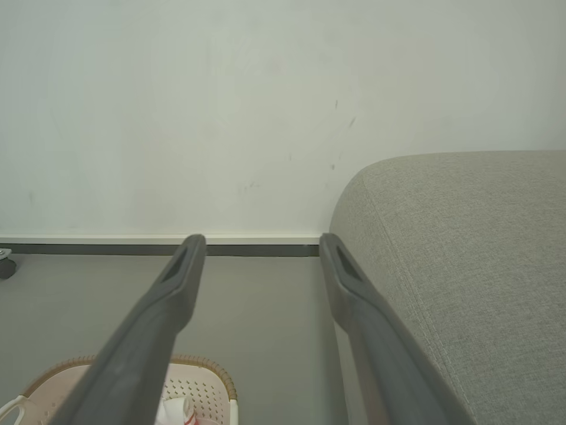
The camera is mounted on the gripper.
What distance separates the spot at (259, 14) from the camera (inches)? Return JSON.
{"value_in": 18.8}
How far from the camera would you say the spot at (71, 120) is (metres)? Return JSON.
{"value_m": 0.570}
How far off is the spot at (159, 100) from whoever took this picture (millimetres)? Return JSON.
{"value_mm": 552}
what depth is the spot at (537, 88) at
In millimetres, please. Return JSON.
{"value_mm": 527}
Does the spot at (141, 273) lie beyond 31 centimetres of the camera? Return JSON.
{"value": true}
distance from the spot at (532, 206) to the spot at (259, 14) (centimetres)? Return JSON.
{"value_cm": 48.0}
